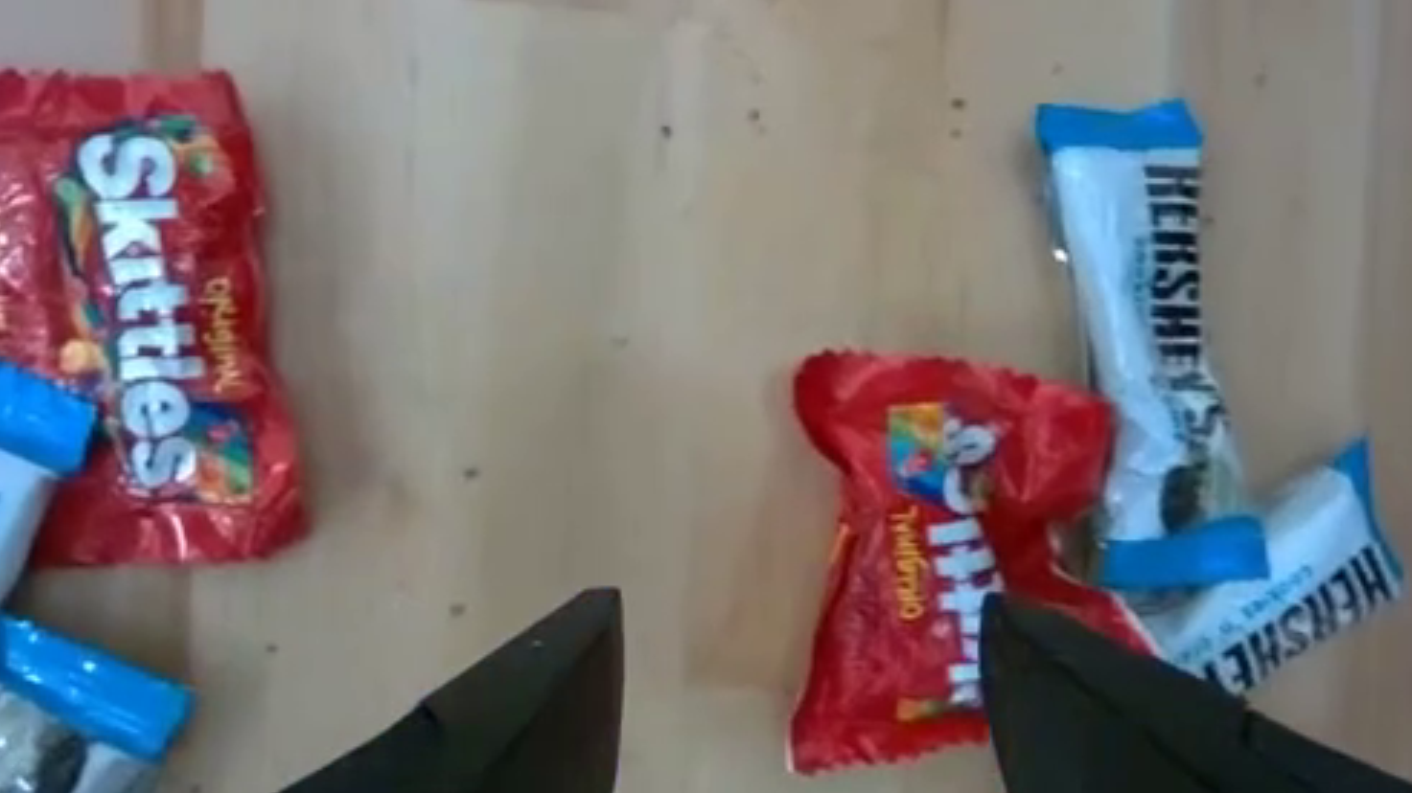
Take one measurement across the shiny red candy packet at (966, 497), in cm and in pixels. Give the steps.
Actual size ≈ 6.9 cm
Edges: (965, 744), (968, 362)
Size in the image = sqrt((968 - 965)^2 + (744 - 362)^2) = 382 px
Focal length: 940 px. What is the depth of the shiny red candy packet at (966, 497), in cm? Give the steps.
Depth = focal length * actual size / size in the image = 940 * 6.9 / 382 = 17.0 cm
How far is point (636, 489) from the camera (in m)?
0.171
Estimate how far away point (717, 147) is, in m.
0.170
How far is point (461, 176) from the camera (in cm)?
16.5
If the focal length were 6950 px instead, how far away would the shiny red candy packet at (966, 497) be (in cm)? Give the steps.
Depth = focal length * actual size / size in the image = 6950 * 6.9 / 382 = 125.5 cm
